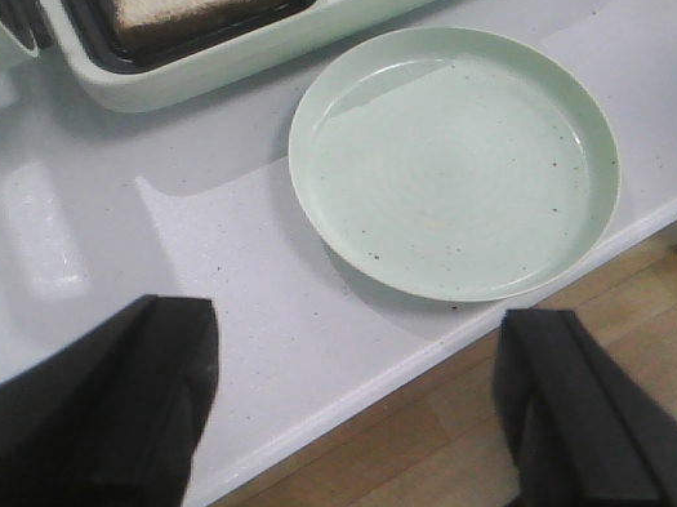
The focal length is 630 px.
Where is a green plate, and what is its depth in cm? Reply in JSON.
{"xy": [455, 168], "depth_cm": 37.0}
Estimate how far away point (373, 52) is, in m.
0.40
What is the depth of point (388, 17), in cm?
39.7
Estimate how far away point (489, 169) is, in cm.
37.0
